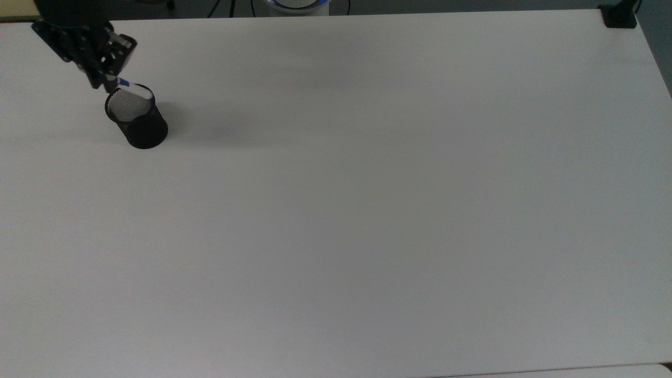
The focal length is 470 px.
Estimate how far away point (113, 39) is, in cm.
57.8
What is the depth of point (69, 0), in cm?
51.5
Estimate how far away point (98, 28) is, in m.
0.562
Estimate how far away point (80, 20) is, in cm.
53.7
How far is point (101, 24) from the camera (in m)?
0.561
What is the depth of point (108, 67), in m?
0.619
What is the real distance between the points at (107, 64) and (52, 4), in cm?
11.4
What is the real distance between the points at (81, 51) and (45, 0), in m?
0.103
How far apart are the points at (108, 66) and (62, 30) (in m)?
0.067
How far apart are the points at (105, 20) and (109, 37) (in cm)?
1.9
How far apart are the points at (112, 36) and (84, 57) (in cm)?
7.9
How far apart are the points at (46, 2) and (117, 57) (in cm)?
9.6
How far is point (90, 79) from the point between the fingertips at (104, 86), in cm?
2.5
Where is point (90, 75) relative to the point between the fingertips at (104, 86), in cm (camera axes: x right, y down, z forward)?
-0.6, -0.9, -2.7
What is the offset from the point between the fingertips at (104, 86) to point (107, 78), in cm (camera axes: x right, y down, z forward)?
1.7, -0.5, -2.8
